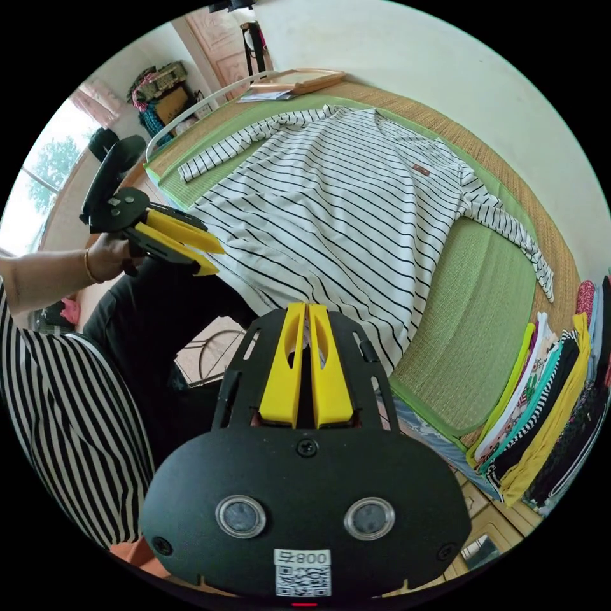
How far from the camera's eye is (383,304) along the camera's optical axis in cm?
41.2

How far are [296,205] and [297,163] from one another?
21.9 centimetres

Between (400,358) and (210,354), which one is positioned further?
(210,354)

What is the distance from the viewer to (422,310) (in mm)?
397

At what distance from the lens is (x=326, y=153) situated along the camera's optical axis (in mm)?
527

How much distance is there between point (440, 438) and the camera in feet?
1.227

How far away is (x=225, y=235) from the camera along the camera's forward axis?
18.12 inches

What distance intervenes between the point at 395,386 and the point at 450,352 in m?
0.183

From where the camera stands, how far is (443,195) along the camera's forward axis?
442 millimetres

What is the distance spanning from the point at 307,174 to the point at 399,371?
2.123 feet

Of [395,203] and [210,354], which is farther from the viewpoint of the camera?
[210,354]

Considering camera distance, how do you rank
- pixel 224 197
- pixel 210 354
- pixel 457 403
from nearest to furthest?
pixel 457 403
pixel 224 197
pixel 210 354

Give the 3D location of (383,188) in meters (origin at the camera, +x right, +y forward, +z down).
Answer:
(0.236, 0.458, -0.389)

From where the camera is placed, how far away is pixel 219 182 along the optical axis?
0.523m

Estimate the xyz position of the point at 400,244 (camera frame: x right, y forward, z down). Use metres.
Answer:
(0.248, 0.430, -0.183)

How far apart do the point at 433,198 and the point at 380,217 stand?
245 mm

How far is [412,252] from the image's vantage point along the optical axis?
1.359ft

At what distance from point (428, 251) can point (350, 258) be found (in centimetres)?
23.0

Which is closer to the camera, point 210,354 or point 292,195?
point 292,195

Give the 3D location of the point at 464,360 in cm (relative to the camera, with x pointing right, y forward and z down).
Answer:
(43.8, 37.7, 13.6)

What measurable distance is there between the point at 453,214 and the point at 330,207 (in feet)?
1.334

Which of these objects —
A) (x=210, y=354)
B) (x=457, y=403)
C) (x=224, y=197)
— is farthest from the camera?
(x=210, y=354)

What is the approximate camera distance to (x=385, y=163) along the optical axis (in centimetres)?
48.6
